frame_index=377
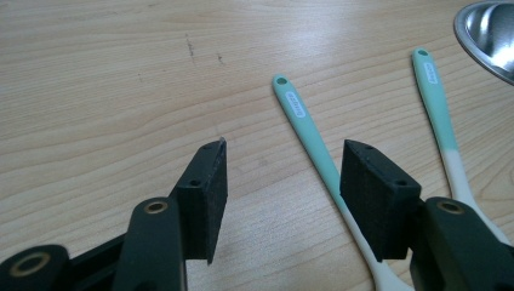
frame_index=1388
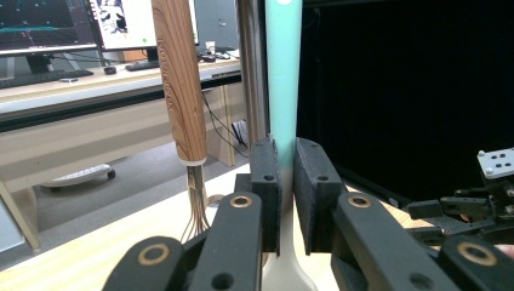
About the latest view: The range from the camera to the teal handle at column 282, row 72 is 3.7 inches.
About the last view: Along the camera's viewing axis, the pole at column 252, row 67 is 7.1 inches out.
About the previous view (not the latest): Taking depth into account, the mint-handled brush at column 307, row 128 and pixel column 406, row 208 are 4.2 inches apart.
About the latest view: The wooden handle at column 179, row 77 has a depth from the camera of 5.2 inches.
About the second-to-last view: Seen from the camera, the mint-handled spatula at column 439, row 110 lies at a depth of 7.4 inches.
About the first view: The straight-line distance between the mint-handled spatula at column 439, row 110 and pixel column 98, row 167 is 9.2 inches.
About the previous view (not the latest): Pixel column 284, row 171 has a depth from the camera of 6.4 inches.
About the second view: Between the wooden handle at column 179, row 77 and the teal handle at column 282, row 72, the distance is 2.4 inches.
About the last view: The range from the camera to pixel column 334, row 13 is 48.5 inches.
